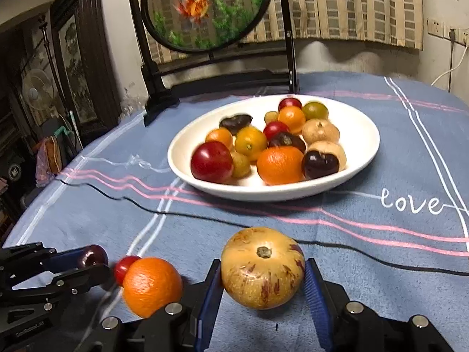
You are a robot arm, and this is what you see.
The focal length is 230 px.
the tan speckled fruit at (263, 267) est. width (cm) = 4.2
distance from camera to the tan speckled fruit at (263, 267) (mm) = 105
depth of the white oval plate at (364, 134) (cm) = 24.4
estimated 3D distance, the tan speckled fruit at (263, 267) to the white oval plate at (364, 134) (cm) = 21.7
